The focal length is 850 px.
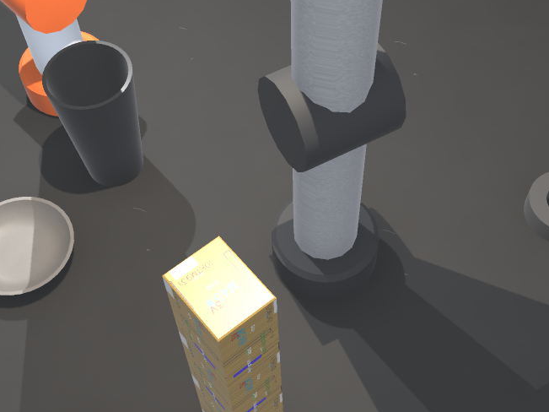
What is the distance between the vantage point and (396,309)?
649 millimetres

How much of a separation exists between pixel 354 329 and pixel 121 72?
0.268m

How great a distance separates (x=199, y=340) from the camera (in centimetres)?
44.9

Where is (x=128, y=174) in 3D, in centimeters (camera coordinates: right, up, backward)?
(-12.2, 2.6, -70.9)

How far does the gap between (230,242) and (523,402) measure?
251 millimetres

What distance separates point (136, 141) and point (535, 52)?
1.225 feet

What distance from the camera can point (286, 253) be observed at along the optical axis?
0.638 m

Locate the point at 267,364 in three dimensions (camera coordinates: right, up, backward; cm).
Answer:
(-0.4, -8.9, -47.8)

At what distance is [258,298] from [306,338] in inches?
8.93

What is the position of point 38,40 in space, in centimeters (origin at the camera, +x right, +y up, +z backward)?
(-19.4, 13.6, -69.9)

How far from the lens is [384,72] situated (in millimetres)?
497

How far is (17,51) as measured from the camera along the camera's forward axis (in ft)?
2.643

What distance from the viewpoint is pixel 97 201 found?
71.1cm

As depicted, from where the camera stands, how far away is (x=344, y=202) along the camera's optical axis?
1.881ft

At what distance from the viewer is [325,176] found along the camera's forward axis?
54.4 cm

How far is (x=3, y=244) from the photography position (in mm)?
686
